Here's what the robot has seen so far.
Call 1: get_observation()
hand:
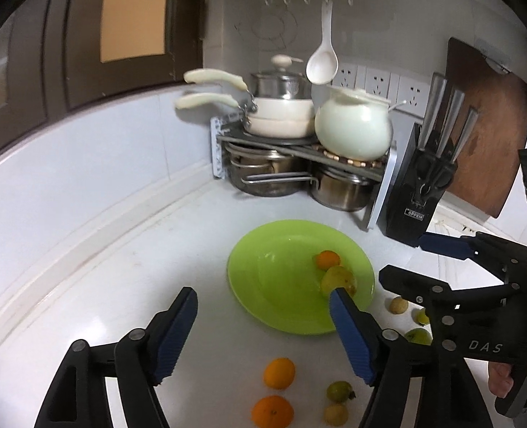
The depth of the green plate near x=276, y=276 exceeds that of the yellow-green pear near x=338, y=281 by 0.06 m.
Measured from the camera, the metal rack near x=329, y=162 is 0.39 m away.
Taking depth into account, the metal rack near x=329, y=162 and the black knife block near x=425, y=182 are 0.18 m apart.
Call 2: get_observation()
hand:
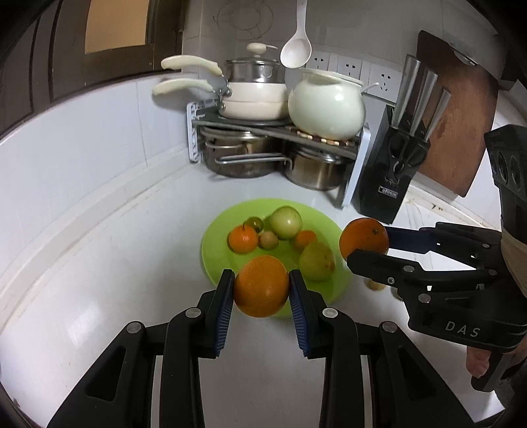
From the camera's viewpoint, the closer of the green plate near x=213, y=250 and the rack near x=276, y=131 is the green plate.
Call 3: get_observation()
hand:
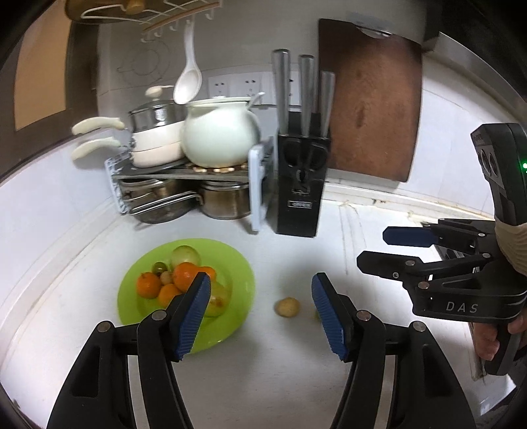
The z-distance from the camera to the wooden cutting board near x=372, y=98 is 0.35 m.
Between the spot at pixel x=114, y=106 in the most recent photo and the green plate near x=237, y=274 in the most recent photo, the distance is 0.54 m.
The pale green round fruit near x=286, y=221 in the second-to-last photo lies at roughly 0.29 m from the camera.
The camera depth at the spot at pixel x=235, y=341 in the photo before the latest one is 0.20 m.
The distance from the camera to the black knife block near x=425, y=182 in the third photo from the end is 0.31 m.
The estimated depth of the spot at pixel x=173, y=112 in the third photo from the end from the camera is 0.41 m.
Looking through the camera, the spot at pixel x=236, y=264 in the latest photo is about 0.32 m away.
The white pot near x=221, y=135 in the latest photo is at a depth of 0.31 m.
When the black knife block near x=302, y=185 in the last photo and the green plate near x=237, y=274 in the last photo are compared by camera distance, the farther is the black knife block.
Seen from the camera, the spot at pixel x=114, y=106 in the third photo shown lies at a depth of 0.37 m.
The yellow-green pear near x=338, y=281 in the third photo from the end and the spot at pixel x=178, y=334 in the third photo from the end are 0.22 m apart.
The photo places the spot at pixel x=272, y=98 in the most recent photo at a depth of 0.43 m.
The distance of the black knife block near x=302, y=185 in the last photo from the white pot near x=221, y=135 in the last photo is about 0.16 m.
